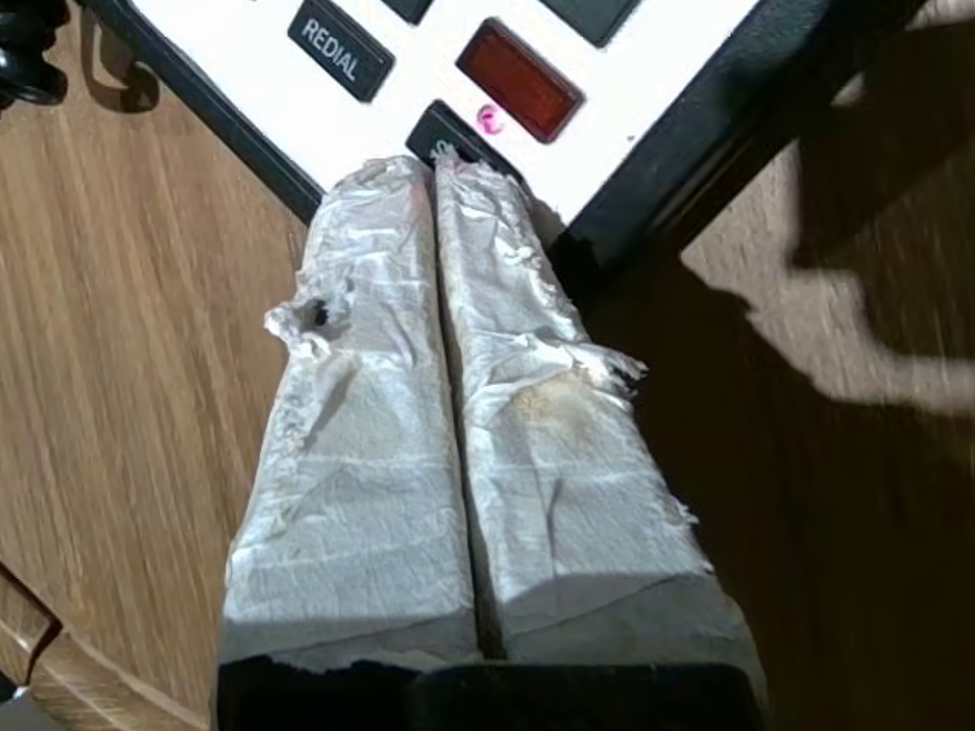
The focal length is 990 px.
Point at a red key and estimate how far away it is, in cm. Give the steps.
Location: (522, 79)
Edge pixels: (472, 39), (565, 122)
Size in the image = √((565 − 472)² + (122 − 39)²) = 125 px
Physical size ≈ 1.5 cm
Depth = focal length × physical size ÷ size in the image = 990 × 1.5 ÷ 125 = 11.9 cm
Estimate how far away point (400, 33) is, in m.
0.122
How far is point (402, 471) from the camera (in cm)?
8.2
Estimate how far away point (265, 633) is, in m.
0.071
